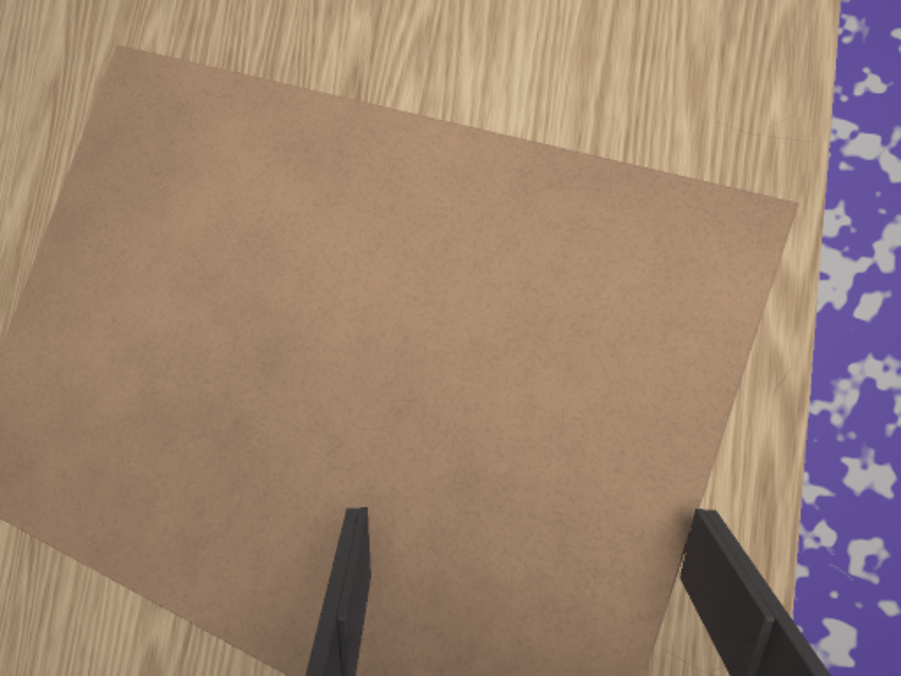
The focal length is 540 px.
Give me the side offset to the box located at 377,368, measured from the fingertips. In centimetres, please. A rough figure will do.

Maybe 4 centimetres left.

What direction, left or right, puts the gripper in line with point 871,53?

Going by the photo, right.

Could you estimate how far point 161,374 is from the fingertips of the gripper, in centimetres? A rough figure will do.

Point 161,374 is 12 centimetres away.

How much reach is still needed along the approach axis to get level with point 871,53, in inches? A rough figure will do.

3 inches ahead.

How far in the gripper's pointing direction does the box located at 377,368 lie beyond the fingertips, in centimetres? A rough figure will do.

4 centimetres from the fingertips.

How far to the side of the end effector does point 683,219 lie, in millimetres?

Approximately 43 millimetres right.

